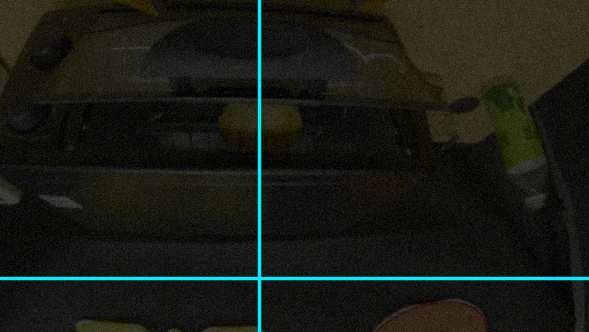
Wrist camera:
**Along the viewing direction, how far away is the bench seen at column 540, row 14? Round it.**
approx. 12 in

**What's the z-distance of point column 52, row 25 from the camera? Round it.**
approx. 9 in

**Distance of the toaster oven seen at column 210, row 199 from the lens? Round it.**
approx. 11 in

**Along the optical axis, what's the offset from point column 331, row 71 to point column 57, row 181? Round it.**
approx. 2 in

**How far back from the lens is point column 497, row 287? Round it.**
approx. 25 in

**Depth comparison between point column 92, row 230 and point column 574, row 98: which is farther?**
point column 574, row 98

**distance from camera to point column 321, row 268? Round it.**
approx. 24 in

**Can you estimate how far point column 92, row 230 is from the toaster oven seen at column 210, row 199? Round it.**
approx. 16 in

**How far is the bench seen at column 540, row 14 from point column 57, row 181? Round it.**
approx. 20 in

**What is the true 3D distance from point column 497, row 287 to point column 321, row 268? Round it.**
approx. 15 in

